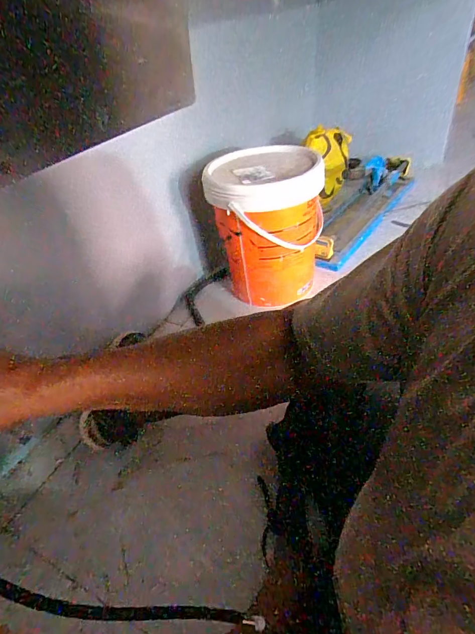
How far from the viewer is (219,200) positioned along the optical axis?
0.885 metres

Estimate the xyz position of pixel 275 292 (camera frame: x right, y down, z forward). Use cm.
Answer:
(11.0, -7.1, 105.1)

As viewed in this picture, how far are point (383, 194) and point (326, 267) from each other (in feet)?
1.804

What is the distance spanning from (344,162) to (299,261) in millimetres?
613

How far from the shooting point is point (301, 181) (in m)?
0.863

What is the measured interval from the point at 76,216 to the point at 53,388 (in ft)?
2.571

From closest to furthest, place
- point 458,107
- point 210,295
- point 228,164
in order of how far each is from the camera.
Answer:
1. point 228,164
2. point 210,295
3. point 458,107

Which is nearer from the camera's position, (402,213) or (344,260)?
(344,260)

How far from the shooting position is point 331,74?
1055 mm

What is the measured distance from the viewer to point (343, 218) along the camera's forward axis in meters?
1.438

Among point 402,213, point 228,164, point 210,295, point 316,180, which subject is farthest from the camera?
point 402,213

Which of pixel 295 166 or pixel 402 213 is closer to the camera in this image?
pixel 295 166

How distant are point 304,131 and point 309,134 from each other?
0.075ft

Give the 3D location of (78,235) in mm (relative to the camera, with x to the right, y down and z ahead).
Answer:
(-437, -223, 1009)

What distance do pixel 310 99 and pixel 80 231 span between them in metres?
0.810

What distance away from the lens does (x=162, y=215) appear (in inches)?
40.72

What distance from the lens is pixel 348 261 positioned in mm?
1203

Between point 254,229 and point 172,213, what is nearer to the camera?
point 254,229

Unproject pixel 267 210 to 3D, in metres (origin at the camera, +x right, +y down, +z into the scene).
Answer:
(0.071, -0.249, 0.862)

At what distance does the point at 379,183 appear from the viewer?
1.469 meters

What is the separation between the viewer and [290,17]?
0.721 metres

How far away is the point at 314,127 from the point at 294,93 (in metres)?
0.243

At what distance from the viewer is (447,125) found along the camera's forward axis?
1610 millimetres
